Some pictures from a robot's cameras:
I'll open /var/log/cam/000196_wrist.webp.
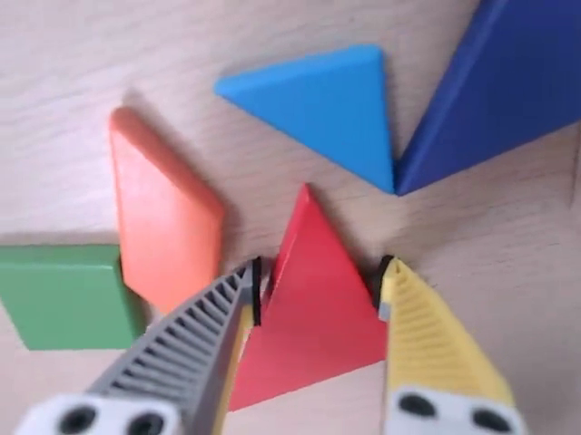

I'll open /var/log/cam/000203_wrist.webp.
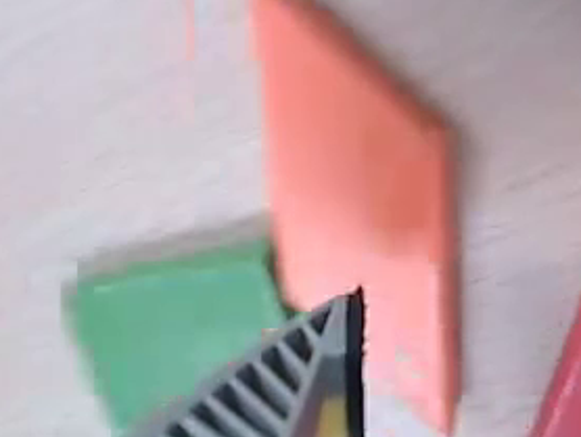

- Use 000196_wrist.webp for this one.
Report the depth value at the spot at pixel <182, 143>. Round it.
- The spot at pixel <182, 143> sits about 9 centimeters away.
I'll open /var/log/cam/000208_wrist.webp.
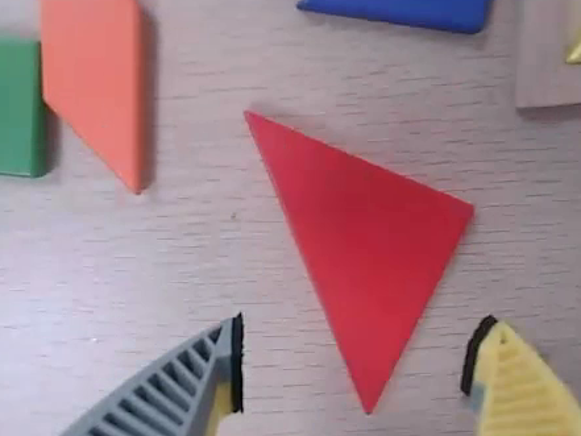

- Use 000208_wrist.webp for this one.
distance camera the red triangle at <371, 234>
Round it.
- Roughly 17 centimeters.
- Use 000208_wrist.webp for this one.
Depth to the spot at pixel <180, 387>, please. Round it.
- Somewhere near 10 centimeters.
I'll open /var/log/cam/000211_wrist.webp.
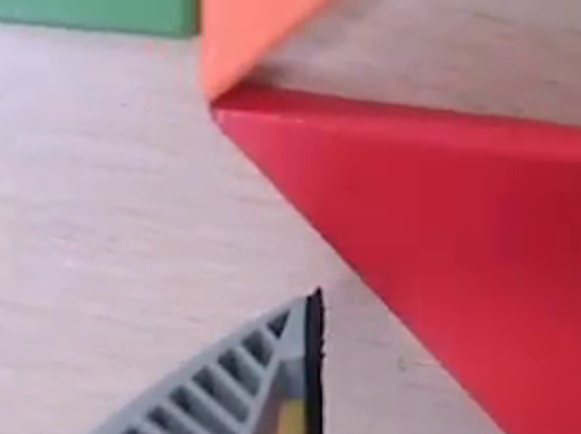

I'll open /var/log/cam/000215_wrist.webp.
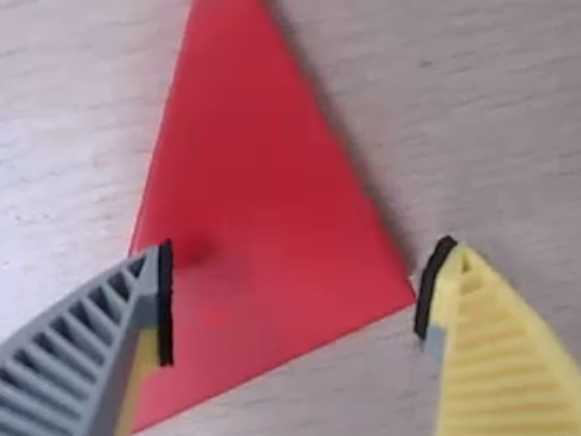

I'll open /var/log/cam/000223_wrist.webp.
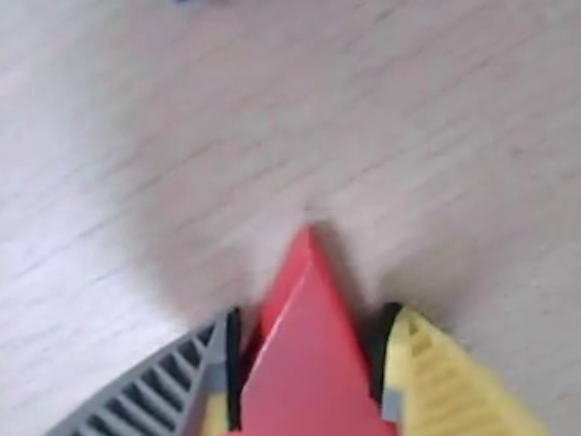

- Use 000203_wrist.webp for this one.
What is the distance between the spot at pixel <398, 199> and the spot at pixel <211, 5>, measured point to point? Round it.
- Close to 4 centimeters.
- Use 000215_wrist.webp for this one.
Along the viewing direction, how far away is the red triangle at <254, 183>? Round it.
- The depth is 13 centimeters.
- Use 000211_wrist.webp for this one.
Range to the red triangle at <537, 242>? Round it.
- 12 centimeters, roughly.
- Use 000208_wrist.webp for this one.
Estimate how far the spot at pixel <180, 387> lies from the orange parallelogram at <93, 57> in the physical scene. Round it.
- Somewhere around 9 centimeters.
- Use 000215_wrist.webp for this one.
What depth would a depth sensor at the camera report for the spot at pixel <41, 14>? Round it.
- Close to 12 centimeters.
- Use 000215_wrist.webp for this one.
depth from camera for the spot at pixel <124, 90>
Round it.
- Its depth is about 13 centimeters.
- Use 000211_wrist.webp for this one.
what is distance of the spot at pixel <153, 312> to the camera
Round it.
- Its depth is about 14 centimeters.
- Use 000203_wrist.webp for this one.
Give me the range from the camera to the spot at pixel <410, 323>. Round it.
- I'd estimate 15 centimeters.
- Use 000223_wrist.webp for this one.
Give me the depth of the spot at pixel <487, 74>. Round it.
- Maybe 10 centimeters.
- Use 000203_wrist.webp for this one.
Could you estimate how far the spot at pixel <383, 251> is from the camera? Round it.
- I'd say 15 centimeters.
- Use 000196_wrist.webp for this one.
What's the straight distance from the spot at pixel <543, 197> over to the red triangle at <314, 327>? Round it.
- The distance is about 7 centimeters.
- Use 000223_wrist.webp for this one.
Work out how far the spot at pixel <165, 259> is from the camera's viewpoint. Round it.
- Estimated at 11 centimeters.
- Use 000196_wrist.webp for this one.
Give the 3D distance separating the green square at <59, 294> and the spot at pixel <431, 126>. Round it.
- approx 10 centimeters
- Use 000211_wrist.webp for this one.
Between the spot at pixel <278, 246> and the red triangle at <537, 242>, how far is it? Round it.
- Best guess: 3 centimeters.
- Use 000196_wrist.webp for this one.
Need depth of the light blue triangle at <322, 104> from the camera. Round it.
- It's about 8 centimeters away.
